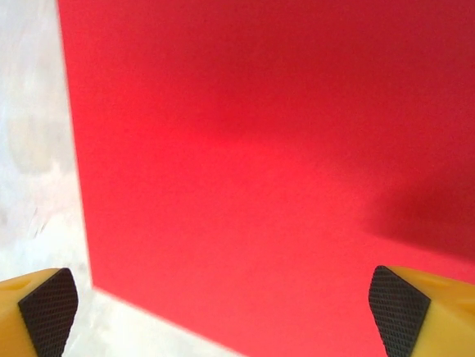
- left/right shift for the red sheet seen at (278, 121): right 2 cm
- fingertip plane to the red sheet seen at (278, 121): 3 cm
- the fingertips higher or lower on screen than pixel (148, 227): lower
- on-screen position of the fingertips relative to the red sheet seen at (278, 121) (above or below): below
